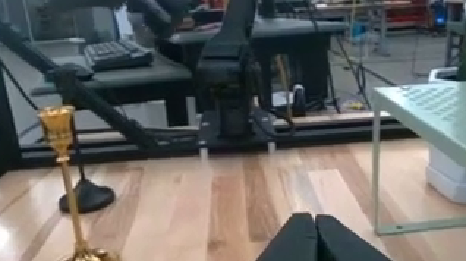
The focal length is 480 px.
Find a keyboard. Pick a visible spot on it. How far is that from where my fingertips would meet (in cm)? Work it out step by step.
Where the fingertips would meet: pixel (315, 235), depth ≈ 10.9 cm
Keyboard: pixel (116, 54), depth ≈ 124.6 cm
Forward = object depth - fingertip depth = 124.6 - 10.9 = 113.7 cm
Right of the fingertips ≈ -40.7 cm
Down from the fingertips ≈ -27.6 cm
Distance = sqrt(forward^2 + right^2 + down^2) = sqrt(113.7^2 + (-40.7)^2 + (-27.6)^2) = 123.9 cm
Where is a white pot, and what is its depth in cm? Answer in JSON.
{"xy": [455, 181], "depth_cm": 54.5}
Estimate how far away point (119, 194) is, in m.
0.626
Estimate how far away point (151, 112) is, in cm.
113.1
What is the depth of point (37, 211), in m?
0.589
